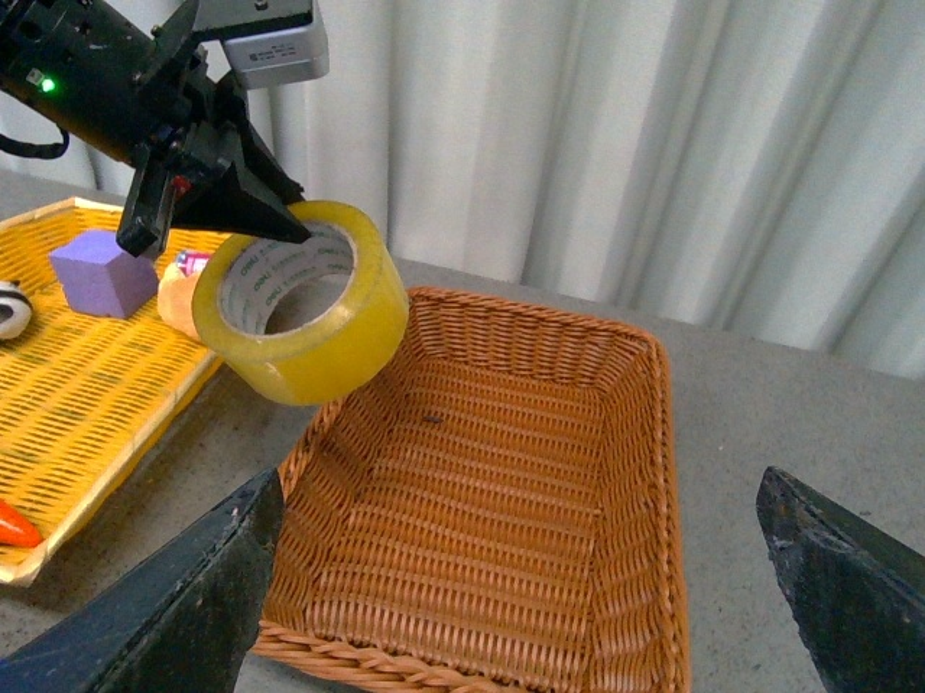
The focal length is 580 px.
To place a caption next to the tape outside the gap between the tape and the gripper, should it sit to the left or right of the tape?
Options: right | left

left

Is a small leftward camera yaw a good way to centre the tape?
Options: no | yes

yes

